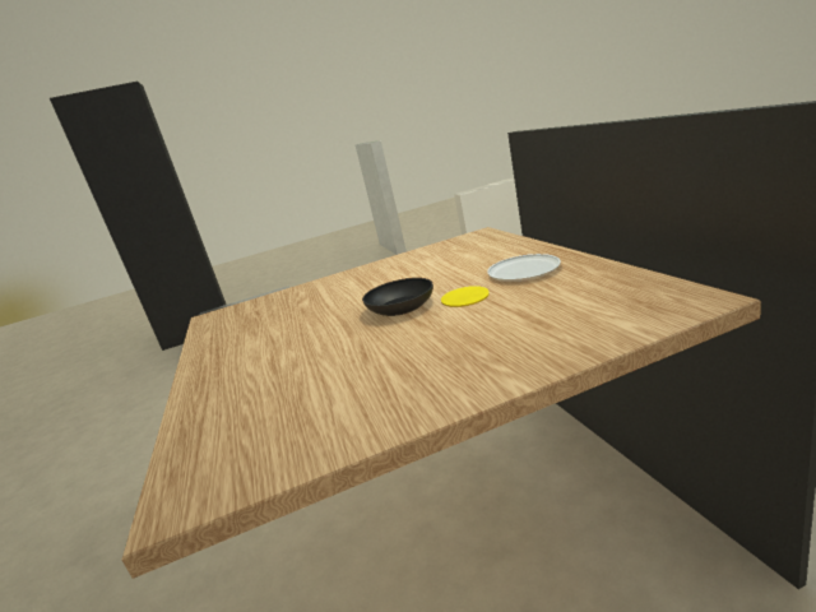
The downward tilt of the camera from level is 20°.
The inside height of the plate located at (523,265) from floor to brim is 0.01 m.
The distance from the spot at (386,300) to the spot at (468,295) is 0.17 m.
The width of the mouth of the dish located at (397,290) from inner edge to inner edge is 0.14 m.
